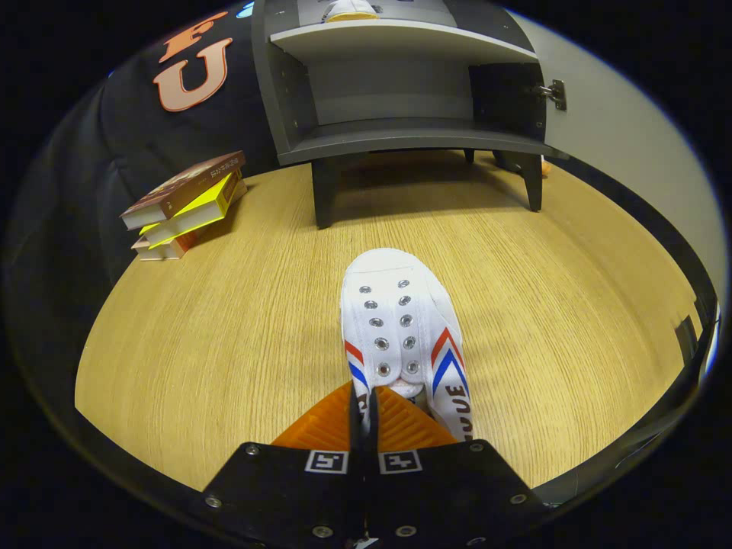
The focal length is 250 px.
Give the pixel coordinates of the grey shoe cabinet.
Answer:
(405, 133)

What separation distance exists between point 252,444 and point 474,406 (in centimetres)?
14.2

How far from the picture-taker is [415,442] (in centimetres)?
7.9

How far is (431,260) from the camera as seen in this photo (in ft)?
0.814

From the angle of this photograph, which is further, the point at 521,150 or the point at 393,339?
the point at 521,150

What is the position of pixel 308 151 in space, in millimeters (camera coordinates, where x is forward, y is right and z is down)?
(222, -58, -145)

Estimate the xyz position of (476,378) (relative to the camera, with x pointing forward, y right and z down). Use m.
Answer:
(0.154, 0.080, 0.085)

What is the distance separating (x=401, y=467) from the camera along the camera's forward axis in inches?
2.25

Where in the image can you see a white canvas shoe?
(397,320)

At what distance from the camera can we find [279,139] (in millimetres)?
209

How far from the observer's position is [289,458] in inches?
2.38

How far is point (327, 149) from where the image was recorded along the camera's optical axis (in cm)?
22.4

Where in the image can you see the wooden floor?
(214, 320)

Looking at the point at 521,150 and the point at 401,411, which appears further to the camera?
the point at 521,150

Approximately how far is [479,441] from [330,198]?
0.972 feet

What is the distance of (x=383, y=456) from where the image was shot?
0.064 metres

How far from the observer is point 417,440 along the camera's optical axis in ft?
0.265

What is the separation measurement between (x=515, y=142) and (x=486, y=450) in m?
0.330

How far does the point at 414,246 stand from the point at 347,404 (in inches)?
7.81
